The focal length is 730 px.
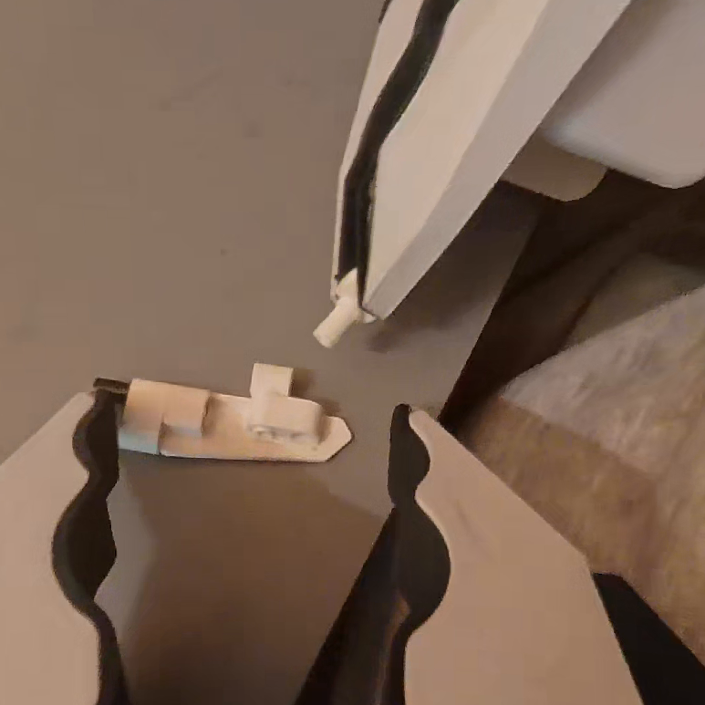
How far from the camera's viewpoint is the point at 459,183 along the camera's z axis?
0.13m

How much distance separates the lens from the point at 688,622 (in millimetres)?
122

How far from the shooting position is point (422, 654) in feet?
0.25

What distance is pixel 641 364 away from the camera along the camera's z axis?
0.547 feet

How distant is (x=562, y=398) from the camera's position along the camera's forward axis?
0.17m

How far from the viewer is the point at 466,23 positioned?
13.3 cm

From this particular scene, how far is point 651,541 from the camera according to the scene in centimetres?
13.6
